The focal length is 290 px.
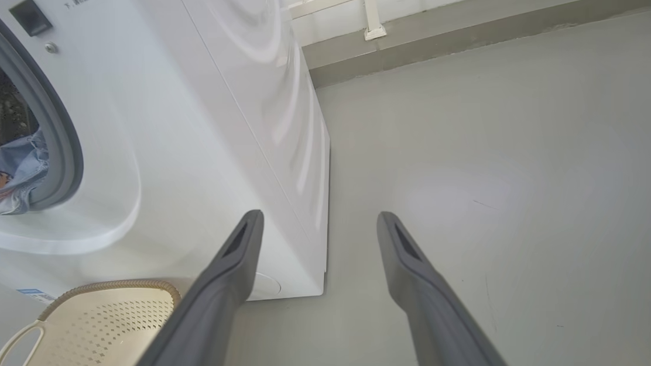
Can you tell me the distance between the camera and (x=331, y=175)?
1.999 ft

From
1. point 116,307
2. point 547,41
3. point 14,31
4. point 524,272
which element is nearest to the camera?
point 14,31

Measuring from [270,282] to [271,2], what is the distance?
397mm

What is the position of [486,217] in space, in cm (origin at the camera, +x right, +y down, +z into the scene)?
(24.3, 5.3, 44.6)

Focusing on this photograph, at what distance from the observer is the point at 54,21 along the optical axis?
0.173 meters

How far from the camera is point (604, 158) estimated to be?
1.484 feet

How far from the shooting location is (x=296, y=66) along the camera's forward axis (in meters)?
0.470

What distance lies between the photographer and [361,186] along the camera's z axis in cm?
56.6

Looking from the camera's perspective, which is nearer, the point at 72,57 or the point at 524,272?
the point at 72,57

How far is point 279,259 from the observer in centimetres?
34.8

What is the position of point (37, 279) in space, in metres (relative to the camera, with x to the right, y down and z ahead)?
(-0.465, 0.158, 0.427)

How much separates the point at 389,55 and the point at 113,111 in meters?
0.759

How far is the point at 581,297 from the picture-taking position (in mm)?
337

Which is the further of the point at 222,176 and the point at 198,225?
the point at 198,225

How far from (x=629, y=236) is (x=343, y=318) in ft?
1.246

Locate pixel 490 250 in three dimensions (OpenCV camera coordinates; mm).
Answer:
(229, 94, 409)

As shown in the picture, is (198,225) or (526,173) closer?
(198,225)

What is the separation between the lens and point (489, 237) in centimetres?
42.3

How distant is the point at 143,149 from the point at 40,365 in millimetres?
426

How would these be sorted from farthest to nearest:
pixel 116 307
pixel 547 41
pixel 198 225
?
pixel 547 41 > pixel 116 307 > pixel 198 225

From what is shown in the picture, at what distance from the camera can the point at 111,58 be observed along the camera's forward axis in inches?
6.93

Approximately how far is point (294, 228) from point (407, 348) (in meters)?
0.197

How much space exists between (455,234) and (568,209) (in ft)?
0.517
